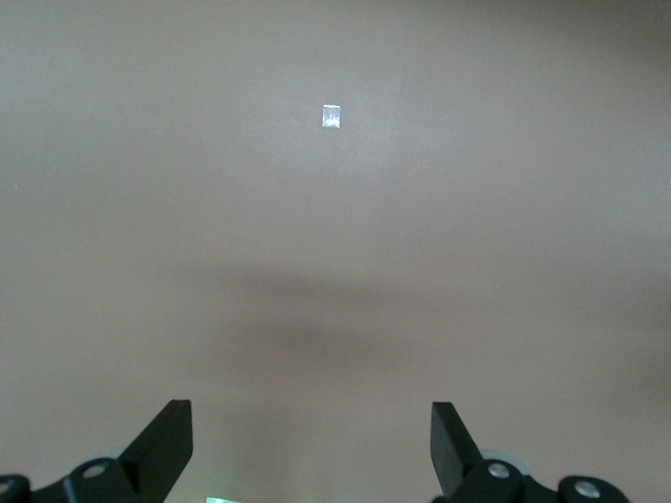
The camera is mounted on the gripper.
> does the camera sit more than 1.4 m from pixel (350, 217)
no
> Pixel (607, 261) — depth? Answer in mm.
601 mm
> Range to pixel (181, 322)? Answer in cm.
63.3 cm
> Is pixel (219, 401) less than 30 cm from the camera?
no
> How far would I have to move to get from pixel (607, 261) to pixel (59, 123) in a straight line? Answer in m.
0.827 m
